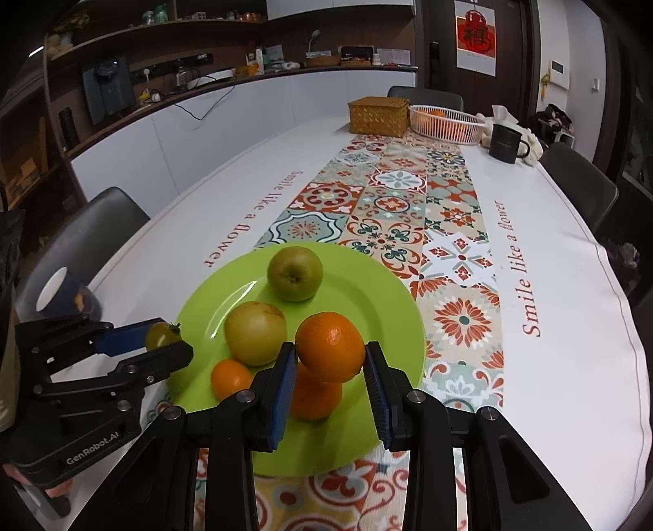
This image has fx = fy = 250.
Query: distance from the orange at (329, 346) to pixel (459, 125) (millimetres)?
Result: The real-world distance between the orange at (329, 346) and pixel (459, 125) is approximately 714 millimetres.
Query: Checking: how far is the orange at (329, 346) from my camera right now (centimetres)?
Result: Seen from the camera, the orange at (329, 346) lies at a depth of 10.1 centimetres.
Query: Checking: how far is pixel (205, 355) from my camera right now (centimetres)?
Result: The distance from the camera to pixel (205, 355) is 19.4 centimetres.
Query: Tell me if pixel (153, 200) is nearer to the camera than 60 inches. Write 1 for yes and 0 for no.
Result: 1
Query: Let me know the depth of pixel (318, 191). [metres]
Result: Pixel (318, 191) appears at a camera distance of 0.391 metres.
